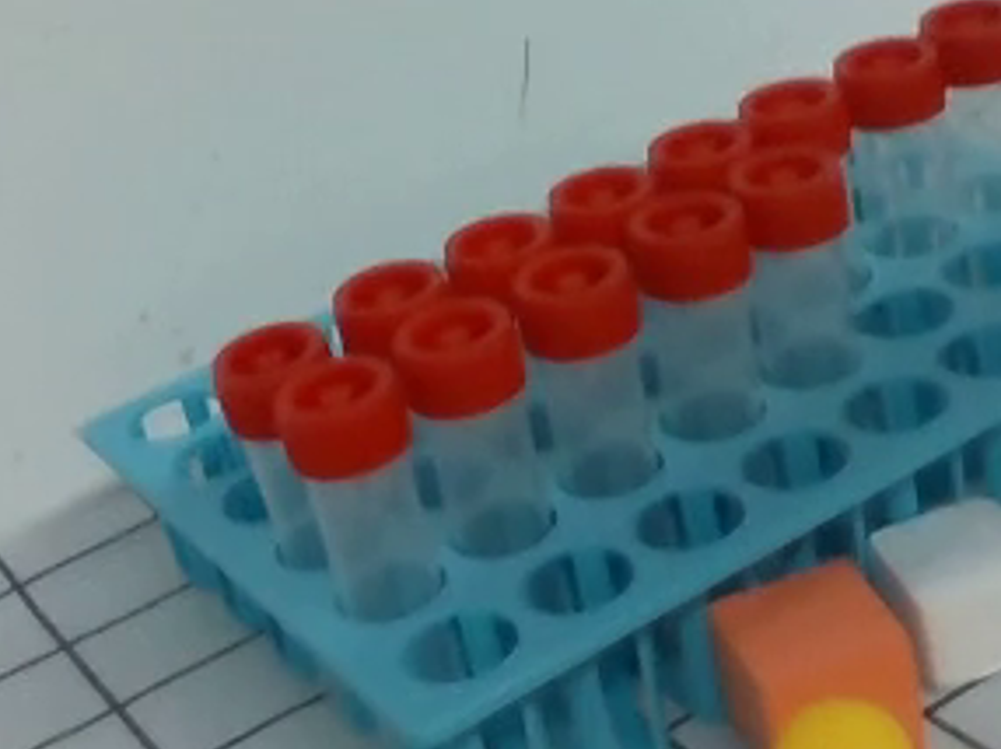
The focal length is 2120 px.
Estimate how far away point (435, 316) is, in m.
0.49
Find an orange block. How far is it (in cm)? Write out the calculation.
Location: (806, 638)
Edges: (727, 688), (913, 651)
Apparent size = sqrt((913 - 727)^2 + (688 - 651)^2) = 190 px
Physical size: about 4.2 cm
Distance from the camera = focal length * physical size / apparent size = 2120 * 4.2 / 190 = 46.9 cm
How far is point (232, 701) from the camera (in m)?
0.56
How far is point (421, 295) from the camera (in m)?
0.51
